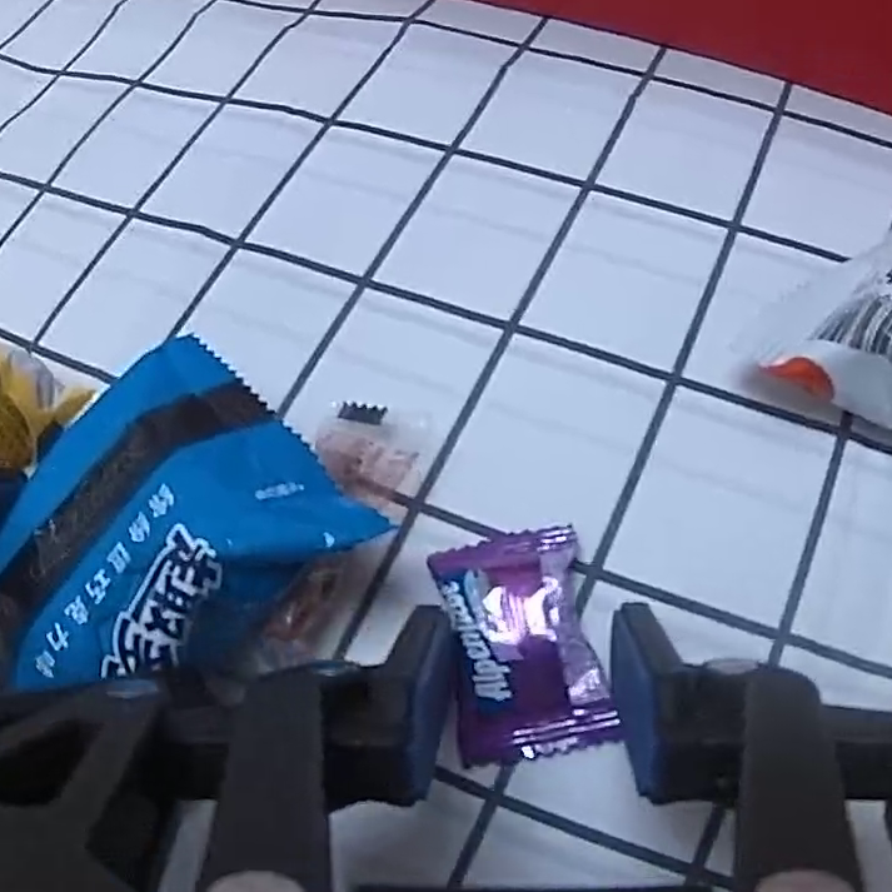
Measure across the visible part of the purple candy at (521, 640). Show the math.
Physical size: about 3.9 cm
Edge pixels: (503, 534), (542, 757)
Apparent size = sqrt((542 - 503)^2 + (757 - 534)^2) = 226 px
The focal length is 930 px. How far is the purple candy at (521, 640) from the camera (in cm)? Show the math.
Distance from the camera = focal length * physical size / apparent size = 930 * 3.9 / 226 = 16.0 cm
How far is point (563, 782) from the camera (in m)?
0.15
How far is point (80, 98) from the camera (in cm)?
26.5
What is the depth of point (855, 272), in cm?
19.5
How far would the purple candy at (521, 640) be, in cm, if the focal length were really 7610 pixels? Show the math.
Distance from the camera = focal length * physical size / apparent size = 7610 * 3.9 / 226 = 131.3 cm
